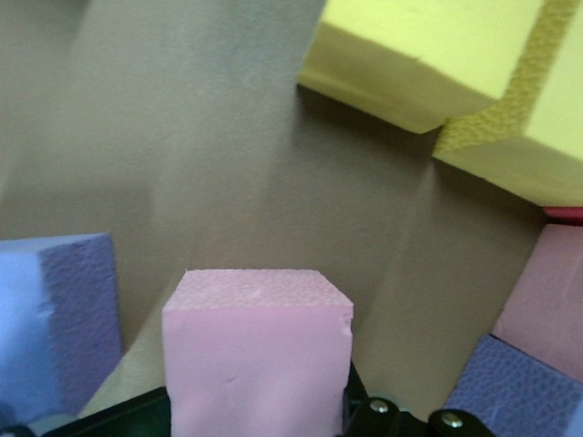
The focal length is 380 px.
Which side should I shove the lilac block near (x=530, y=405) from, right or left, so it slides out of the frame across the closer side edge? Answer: Left
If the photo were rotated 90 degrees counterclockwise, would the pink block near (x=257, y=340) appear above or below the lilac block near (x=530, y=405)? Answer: Below
